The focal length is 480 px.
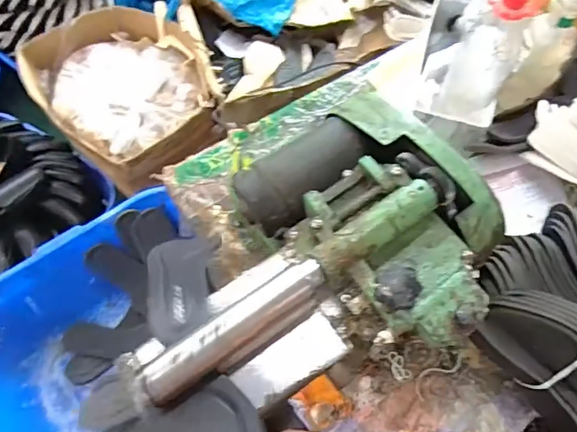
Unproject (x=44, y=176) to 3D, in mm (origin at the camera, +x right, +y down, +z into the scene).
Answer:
(-614, -101, 1243)

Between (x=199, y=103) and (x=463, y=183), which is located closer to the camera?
(x=463, y=183)

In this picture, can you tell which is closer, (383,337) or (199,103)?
(383,337)

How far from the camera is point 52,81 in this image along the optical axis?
1247 mm

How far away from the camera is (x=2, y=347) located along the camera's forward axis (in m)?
0.84

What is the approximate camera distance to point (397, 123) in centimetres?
53.6

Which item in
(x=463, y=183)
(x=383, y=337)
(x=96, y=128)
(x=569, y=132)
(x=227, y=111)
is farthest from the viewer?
(x=96, y=128)

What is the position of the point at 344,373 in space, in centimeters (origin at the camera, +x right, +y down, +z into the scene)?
(5.3, 14.7, 44.2)

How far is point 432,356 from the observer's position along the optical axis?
633mm

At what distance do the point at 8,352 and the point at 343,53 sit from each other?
108.0 centimetres

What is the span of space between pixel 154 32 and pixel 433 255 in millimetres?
1152

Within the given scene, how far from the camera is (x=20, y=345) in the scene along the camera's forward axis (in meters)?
0.87

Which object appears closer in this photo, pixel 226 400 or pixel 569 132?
pixel 226 400

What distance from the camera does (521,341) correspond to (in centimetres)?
53.0

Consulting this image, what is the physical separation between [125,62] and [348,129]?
3.006 feet

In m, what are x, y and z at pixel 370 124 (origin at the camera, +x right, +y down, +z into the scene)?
(0.095, -0.105, 0.541)

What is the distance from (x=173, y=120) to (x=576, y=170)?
0.91 meters

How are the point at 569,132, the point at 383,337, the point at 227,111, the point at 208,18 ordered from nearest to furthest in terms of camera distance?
the point at 383,337 < the point at 569,132 < the point at 227,111 < the point at 208,18

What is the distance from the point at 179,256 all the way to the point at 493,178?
507 mm

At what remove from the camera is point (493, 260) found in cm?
56.6

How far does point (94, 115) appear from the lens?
46.65 inches

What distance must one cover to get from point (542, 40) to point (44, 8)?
1.36 metres

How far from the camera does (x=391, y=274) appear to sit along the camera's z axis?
0.36 meters
